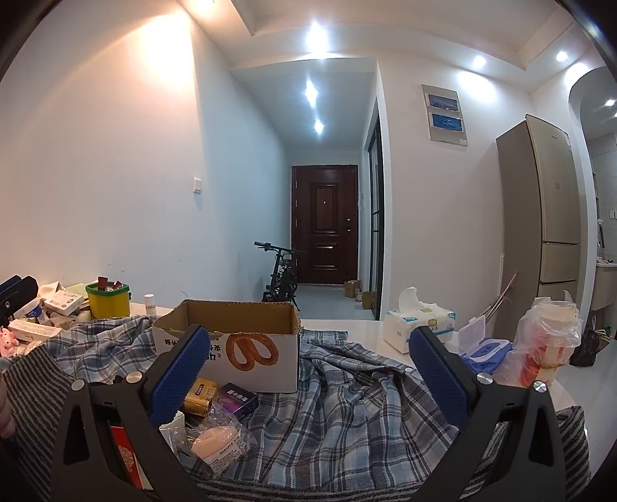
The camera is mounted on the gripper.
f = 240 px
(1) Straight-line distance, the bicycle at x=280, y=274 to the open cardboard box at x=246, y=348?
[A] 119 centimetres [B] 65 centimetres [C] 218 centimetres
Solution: [C]
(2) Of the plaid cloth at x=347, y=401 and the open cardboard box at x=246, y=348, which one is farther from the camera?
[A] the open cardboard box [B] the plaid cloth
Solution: [A]
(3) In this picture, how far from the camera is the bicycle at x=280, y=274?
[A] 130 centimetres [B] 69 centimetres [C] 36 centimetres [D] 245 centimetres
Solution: [D]
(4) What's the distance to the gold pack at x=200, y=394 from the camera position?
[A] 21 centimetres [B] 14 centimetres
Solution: [A]
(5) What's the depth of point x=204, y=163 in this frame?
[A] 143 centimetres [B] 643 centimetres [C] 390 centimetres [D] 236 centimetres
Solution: [A]
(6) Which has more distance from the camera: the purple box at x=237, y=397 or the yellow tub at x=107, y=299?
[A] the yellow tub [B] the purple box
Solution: [A]
